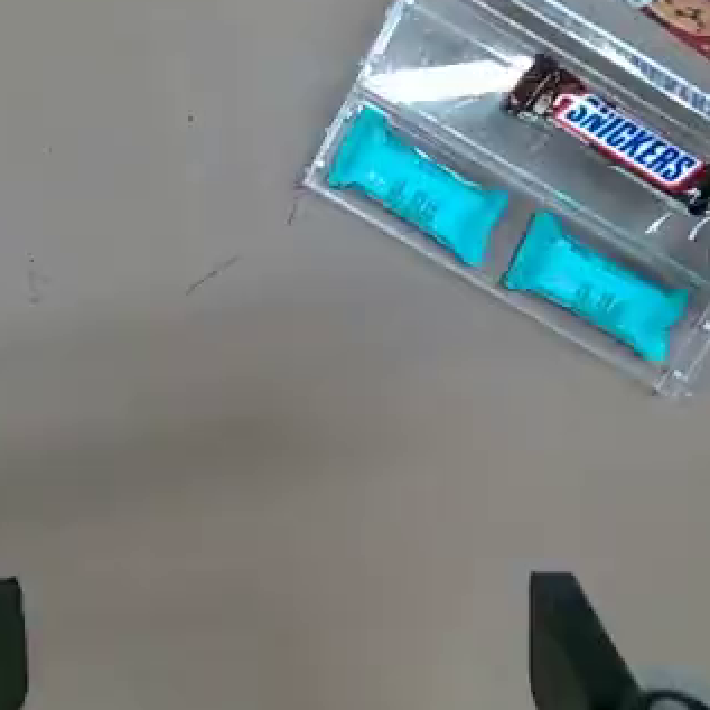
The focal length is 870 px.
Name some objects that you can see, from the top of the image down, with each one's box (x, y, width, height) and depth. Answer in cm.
- turquoise wrapped snack: [327, 108, 181, 159]; 59.1 cm
- turquoise wrapped snack: [502, 211, 188, 154]; 59.9 cm

